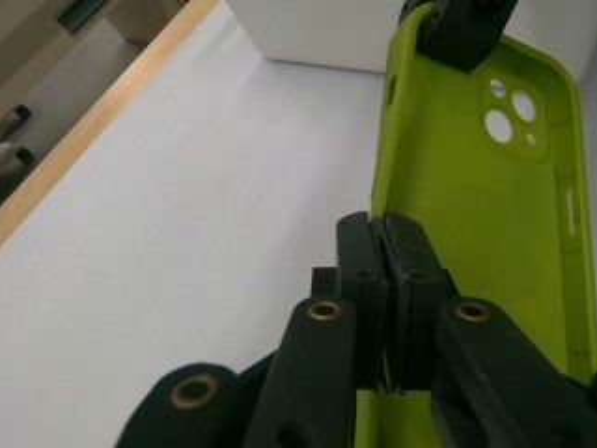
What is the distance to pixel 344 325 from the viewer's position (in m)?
0.07

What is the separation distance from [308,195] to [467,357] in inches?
8.73

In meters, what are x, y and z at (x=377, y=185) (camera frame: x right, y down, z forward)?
(0.021, -0.010, 0.105)

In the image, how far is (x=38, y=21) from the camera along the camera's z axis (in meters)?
1.23

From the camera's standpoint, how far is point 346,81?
317mm

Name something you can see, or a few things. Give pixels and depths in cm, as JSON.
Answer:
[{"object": "case", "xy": [484, 215], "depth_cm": 12.4}]

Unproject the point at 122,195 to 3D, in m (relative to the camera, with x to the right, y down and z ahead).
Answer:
(-0.147, -0.024, 0.355)

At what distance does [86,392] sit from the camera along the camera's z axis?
0.27m

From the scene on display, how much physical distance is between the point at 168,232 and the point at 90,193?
0.11m

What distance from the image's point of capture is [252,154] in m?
0.32

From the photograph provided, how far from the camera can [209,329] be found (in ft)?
0.83

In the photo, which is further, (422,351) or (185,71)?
(185,71)

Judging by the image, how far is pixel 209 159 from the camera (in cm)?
33.4

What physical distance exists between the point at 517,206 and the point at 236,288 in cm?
18.0

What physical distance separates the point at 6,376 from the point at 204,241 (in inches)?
6.58

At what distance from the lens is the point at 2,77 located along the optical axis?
3.989ft

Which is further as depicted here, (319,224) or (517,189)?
(319,224)

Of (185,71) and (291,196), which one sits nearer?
(291,196)
